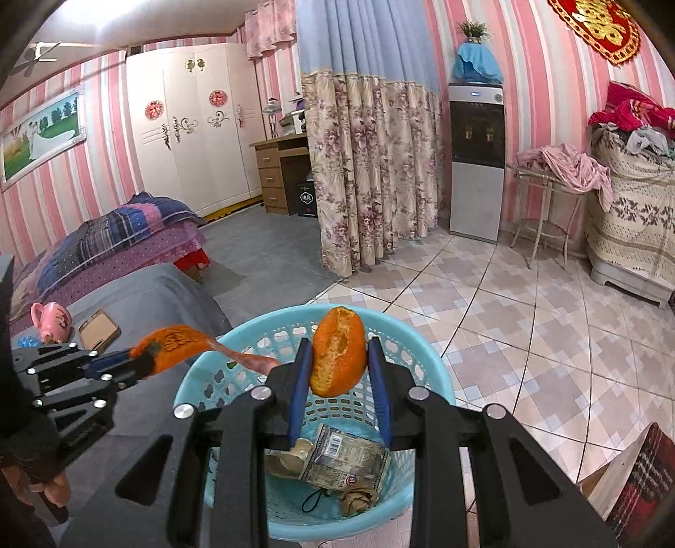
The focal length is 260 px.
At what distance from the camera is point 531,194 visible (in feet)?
4.410

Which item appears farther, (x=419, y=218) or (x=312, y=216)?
(x=312, y=216)

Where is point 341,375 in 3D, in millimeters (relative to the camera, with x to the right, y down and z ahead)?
(1, 41, 102)

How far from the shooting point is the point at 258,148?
7.126 ft

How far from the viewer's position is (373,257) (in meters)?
1.279

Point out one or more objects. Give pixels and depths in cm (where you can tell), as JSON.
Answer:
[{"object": "crushed printed packet", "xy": [344, 457], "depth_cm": 30.8}, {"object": "brown crumpled scrap", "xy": [359, 499], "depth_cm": 24.3}, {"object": "water dispenser", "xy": [476, 160]}, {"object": "white wardrobe", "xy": [190, 126], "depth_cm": 204.4}, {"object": "wooden desk", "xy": [280, 173], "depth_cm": 214.2}, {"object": "floral curtain", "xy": [371, 168], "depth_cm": 107.2}]

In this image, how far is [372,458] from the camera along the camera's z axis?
309mm

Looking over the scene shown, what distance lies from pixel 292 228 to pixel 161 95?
205.2cm

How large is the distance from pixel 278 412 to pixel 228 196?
302.0 centimetres

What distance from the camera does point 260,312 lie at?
114.0cm

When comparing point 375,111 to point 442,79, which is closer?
point 375,111

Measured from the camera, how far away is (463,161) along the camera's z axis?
135.6 cm

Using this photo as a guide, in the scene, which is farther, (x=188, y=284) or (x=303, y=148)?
(x=303, y=148)

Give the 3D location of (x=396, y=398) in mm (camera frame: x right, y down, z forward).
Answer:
(18, 39, 74)

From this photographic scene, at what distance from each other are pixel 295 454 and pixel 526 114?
203.4cm

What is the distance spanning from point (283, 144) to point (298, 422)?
2.310m

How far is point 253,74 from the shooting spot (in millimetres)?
2318

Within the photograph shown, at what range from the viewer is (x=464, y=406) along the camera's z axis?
625 mm
